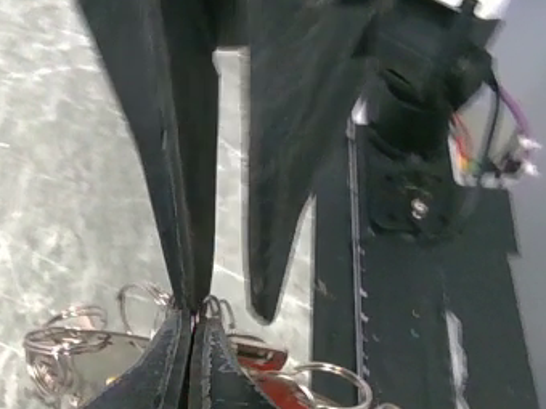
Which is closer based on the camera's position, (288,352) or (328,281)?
(288,352)

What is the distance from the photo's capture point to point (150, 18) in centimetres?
12.4

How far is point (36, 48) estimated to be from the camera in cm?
63.0

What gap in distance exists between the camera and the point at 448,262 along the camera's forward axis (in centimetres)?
48.9

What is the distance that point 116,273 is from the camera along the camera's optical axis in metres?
0.47

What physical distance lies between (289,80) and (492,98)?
0.51 metres

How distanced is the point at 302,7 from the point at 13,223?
44.1 centimetres

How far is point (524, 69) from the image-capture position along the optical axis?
0.63 meters

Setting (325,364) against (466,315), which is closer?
(325,364)

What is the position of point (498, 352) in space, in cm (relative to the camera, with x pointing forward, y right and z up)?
(44.6, 15.7, -10.4)

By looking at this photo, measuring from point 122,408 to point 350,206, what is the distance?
44.7 centimetres

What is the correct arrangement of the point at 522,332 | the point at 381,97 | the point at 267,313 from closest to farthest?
the point at 267,313 < the point at 522,332 < the point at 381,97

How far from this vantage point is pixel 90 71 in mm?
613

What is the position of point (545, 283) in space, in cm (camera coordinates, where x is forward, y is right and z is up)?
(48.2, 20.3, -6.0)

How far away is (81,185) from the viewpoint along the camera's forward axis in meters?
0.53

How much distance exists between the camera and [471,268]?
1.596 ft

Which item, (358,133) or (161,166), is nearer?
(161,166)

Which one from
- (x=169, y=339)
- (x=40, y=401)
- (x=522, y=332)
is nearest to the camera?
(x=169, y=339)

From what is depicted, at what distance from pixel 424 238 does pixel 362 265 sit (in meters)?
0.06

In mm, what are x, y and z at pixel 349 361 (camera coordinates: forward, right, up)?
(440, 53, -111)

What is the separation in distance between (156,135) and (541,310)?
16.19 inches

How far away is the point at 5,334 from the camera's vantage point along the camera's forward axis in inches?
17.31

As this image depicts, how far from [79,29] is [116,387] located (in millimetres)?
617
